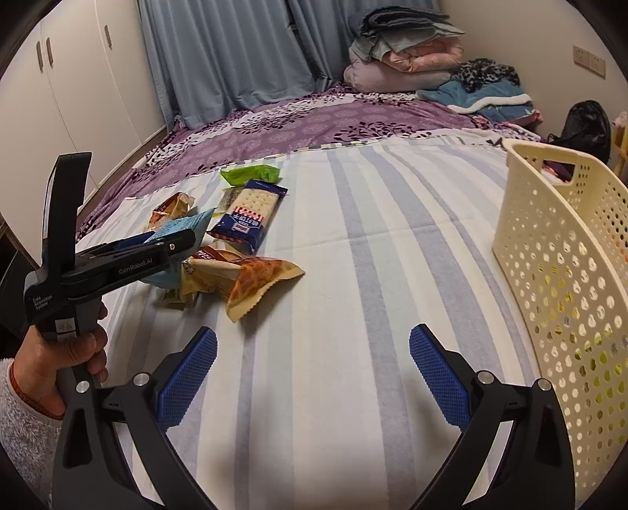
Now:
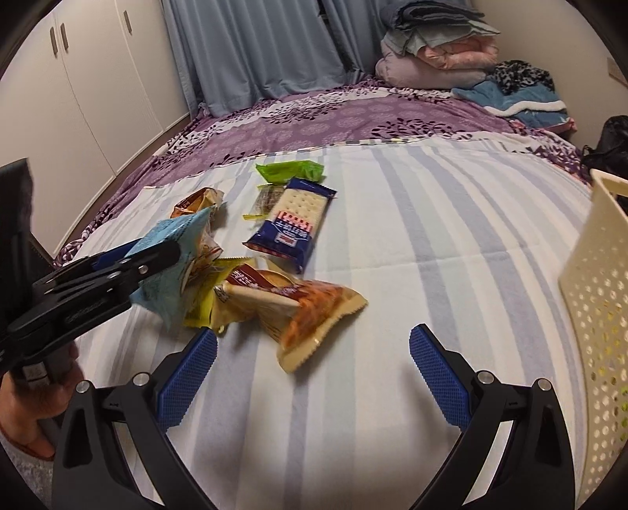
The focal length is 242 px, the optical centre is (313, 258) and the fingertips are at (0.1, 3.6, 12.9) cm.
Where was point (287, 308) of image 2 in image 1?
[233, 272]
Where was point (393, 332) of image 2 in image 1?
[325, 295]
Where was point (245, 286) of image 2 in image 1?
[205, 259]
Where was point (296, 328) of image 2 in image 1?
[238, 285]
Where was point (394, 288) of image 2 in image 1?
[328, 260]
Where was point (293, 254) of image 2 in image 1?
[246, 239]
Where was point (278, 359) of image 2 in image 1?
[227, 312]
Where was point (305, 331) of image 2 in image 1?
[248, 291]
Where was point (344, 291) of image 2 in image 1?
[283, 263]
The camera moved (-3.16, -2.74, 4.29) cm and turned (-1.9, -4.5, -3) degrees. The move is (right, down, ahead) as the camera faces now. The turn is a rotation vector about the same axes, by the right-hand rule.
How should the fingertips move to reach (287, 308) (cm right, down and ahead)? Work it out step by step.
Match in image 1: (233, 272)
Lens distortion: small
With the camera's turn undone = (233, 272) rotated by (1.9, 4.5, 3) degrees = (253, 260)
Disparity in y = 260 - 308 = -48 px
Pixels from centre = 260 - 258 = 2 px
Depth = (focal length * move down - pixels from centre * move ahead) / disparity = (242 * (-2.74) - 2 * 4.29) / (-48) = (-663.08 - 8.58) / (-48) = -671.66 / (-48) = 14.0 cm
Right of the camera = (x - centre x) * depth / focal length = (287 - 313) * 14.0 / 242 = -1.5 cm
Down from the camera = (y - centre y) * depth / focal length = (308 - 258) * 14.0 / 242 = 2.9 cm
Offset = (right, down, depth) - fingertips = (-1.5, 2.9, 14.0) - (0.1, 3.6, 12.9) = (-1.6, -0.7, 1.1) cm
Between the fingers? maybe
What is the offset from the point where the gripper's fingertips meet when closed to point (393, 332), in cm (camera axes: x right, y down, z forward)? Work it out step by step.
Match in image 1: (325, 295)
Lens distortion: too large to triangulate
Depth ≈ 15.5 cm
Right of the camera ≈ 5.5 cm
Down from the camera ≈ 5.1 cm
Offset = (right, down, depth) - fingertips = (5.5, 5.1, 15.5) - (0.1, 3.6, 12.9) = (5.4, 1.5, 2.6) cm
Between the fingers? no
